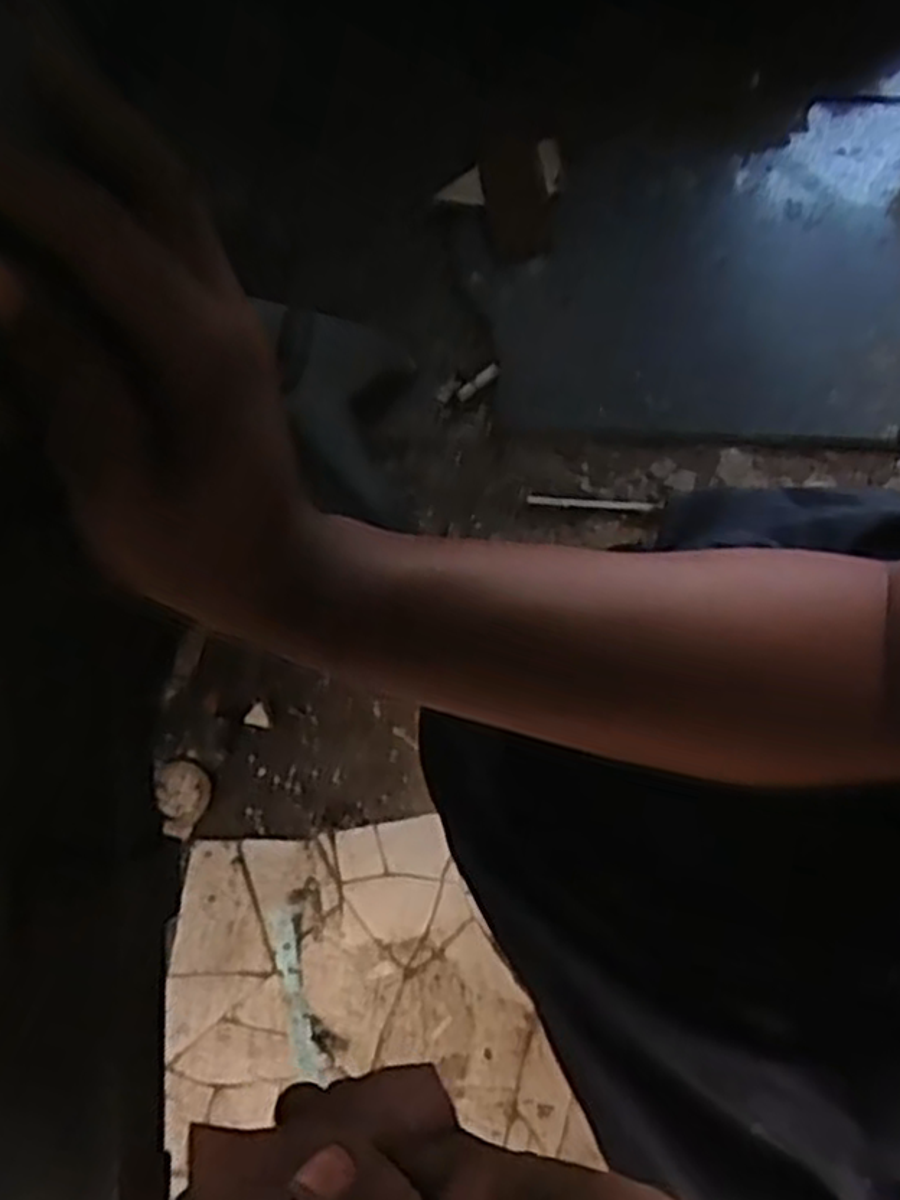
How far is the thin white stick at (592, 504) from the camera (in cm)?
67.7
